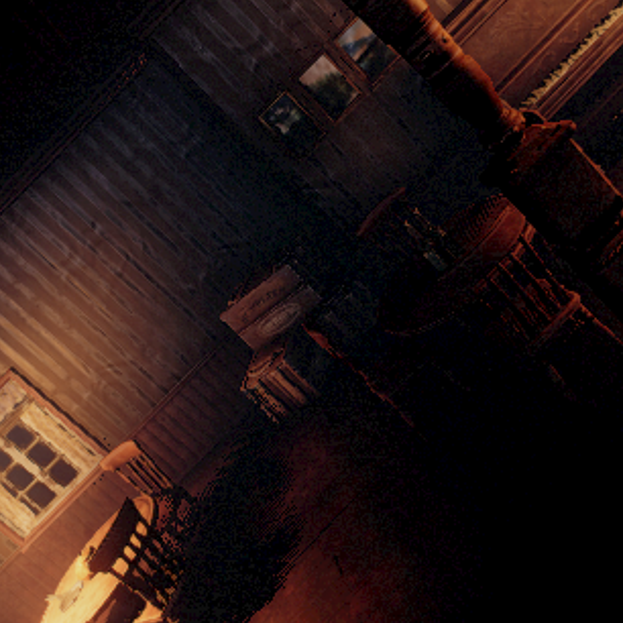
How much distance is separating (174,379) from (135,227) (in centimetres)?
193

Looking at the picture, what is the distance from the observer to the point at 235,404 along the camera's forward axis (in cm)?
815

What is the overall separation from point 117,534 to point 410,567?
213 cm

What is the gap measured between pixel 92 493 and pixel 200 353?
2.17 metres

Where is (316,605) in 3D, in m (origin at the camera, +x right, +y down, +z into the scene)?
(0.00, 1.95, 4.68)

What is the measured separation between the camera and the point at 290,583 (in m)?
5.08

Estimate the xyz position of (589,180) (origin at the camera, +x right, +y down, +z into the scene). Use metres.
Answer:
(1.21, -0.60, 2.96)

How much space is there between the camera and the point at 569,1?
237 inches

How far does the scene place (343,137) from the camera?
6446 mm

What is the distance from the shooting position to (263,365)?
23.1ft

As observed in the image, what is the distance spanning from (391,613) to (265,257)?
4.58 metres

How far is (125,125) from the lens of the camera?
23.5ft

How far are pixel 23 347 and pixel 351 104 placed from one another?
4680 millimetres

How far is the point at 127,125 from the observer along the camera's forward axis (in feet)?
23.5

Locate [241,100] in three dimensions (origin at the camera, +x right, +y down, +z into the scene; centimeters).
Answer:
(-71, -209, 616)

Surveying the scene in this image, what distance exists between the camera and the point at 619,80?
248 inches

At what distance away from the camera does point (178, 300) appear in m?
7.76
